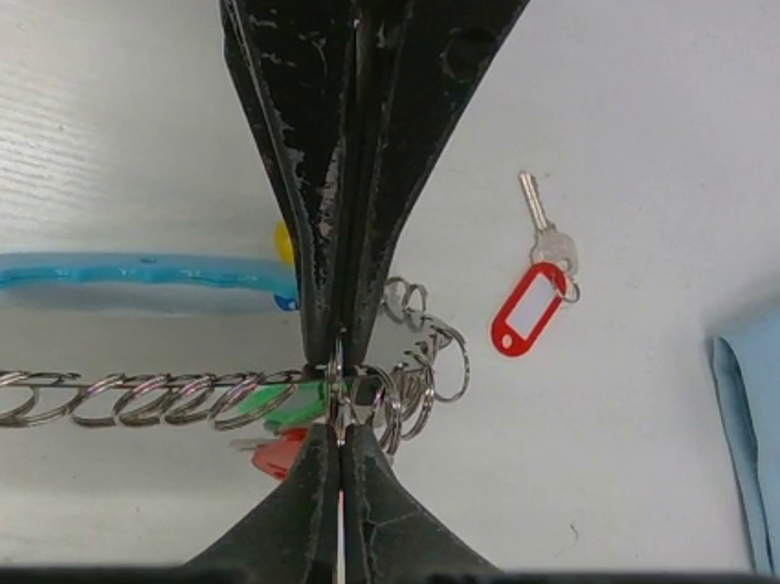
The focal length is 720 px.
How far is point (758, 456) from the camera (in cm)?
35.5
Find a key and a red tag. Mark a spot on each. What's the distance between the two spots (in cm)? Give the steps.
Key: pixel (555, 248), depth ~ 33.0 cm
Red tag: pixel (542, 289), depth ~ 32.6 cm
Gap across the image ~ 2.0 cm
Depth gap = 33.0 - 32.6 = 0.4 cm
Total distance = sqrt(gap across the image**2 + depth gap**2) = sqrt(2.0**2 + 0.4**2) = 2.0 cm
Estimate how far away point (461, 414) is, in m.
0.31
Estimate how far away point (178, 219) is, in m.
0.27
